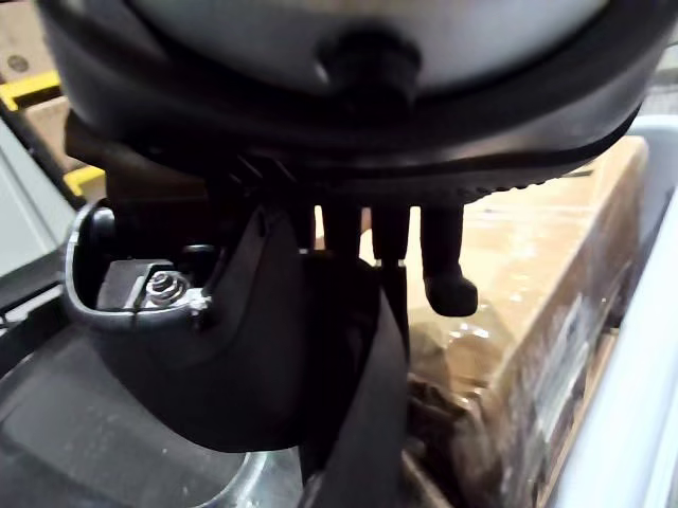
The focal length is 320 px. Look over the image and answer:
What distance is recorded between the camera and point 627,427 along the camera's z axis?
0.098 metres

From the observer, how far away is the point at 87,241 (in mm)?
60

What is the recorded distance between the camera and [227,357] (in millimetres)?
55

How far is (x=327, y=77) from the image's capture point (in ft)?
0.151

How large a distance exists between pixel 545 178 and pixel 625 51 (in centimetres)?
2.5

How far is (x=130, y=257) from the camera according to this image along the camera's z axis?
0.062 m

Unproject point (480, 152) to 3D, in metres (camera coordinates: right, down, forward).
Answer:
(0.024, -0.019, 0.056)

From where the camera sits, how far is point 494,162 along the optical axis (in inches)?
2.34

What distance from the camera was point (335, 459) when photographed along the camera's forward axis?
0.061 meters

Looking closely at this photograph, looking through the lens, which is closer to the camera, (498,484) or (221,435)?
(221,435)

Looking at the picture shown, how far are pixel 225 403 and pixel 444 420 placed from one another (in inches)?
2.63

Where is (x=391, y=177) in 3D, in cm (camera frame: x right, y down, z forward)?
(0.9, -1.6, 6.2)

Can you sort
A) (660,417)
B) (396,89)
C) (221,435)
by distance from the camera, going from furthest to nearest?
(660,417)
(221,435)
(396,89)

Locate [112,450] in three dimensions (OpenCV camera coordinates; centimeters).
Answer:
(-11.6, 9.5, 15.8)

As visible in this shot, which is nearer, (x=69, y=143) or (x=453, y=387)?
(x=69, y=143)

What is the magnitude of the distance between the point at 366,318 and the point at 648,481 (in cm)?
9.9

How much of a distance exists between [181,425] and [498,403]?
0.292 feet

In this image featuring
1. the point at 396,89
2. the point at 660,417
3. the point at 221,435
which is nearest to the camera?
the point at 396,89

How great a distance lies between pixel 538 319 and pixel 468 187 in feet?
0.242

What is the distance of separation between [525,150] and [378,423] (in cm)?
6.3

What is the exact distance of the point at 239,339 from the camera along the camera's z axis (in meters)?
0.055

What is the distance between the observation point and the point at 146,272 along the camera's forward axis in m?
0.054

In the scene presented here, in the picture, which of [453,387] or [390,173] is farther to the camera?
[453,387]
